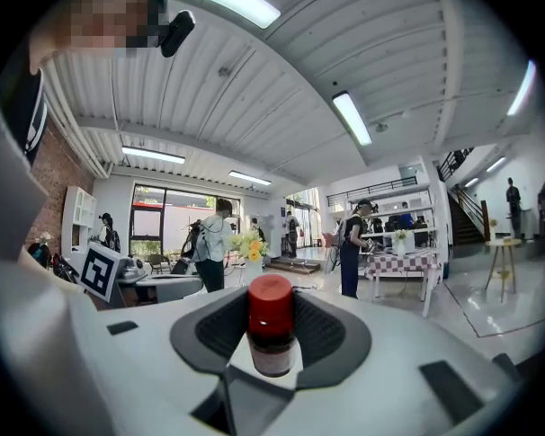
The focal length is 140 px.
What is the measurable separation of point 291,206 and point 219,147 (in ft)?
11.543

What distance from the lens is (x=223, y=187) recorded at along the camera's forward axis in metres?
4.400

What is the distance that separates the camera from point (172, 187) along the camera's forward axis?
350.3cm

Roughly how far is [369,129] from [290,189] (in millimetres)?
3125

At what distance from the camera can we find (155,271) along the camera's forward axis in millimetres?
2688

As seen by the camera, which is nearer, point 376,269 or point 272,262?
point 376,269

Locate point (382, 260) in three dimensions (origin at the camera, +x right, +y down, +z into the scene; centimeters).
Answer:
(137.7, 53.0, 139.1)

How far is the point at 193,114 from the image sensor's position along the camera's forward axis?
161.2 centimetres

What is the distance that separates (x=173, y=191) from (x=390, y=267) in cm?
525.0

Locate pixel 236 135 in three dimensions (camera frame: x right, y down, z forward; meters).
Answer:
(-0.661, -1.551, 2.257)

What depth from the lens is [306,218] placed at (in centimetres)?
575.0

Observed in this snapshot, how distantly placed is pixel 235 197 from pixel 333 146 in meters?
3.616

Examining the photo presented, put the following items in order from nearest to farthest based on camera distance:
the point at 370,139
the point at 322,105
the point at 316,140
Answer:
1. the point at 322,105
2. the point at 370,139
3. the point at 316,140

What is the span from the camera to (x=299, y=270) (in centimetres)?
375.9

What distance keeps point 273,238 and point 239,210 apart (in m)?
1.693

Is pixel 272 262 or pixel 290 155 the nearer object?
pixel 290 155

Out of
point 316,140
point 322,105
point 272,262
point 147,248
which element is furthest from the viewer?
point 272,262

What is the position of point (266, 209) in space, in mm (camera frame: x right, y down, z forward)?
(-233, -361, 5375)

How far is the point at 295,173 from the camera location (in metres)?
3.994

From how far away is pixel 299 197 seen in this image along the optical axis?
18.104 ft

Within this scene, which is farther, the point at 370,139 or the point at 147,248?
the point at 147,248

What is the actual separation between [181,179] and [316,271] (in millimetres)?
4872

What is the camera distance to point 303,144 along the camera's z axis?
2.603m
